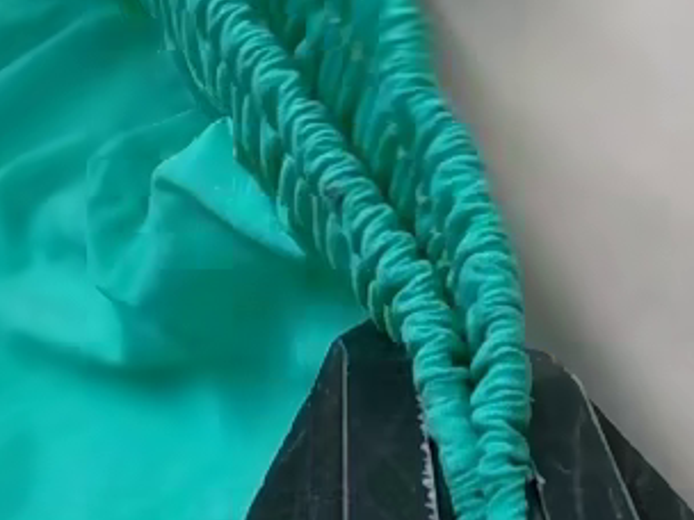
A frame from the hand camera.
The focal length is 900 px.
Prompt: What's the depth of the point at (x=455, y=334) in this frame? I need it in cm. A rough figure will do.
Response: 7 cm

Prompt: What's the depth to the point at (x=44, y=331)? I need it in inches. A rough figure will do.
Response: 7 in

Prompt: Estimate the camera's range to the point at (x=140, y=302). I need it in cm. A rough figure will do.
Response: 16 cm

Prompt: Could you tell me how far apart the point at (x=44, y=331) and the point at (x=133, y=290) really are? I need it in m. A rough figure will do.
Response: 0.03 m

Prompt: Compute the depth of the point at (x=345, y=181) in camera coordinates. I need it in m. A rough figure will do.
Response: 0.08 m

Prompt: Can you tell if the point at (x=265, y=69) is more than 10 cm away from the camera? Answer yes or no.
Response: no

